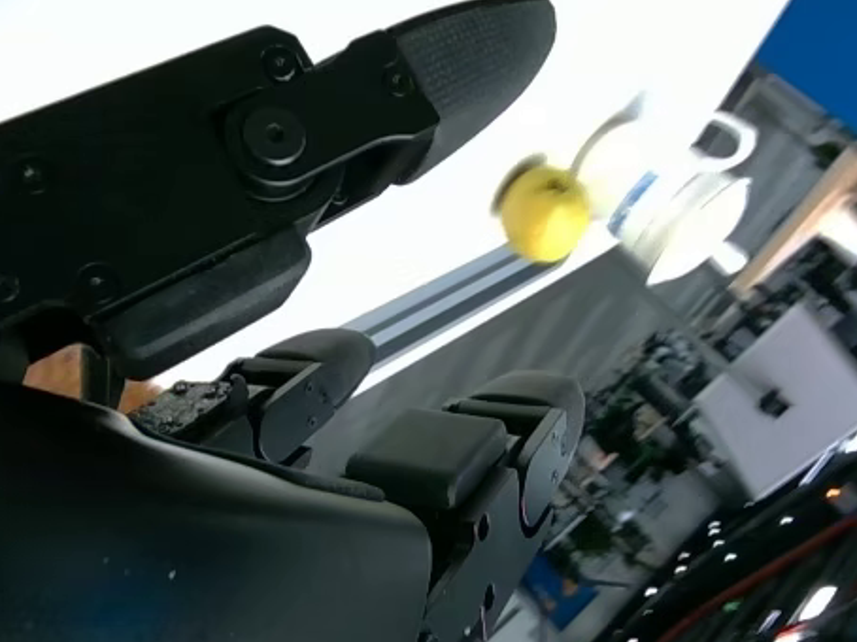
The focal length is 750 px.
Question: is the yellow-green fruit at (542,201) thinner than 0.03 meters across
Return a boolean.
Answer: False

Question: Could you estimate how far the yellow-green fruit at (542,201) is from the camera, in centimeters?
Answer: Depth: 47.0 centimeters.

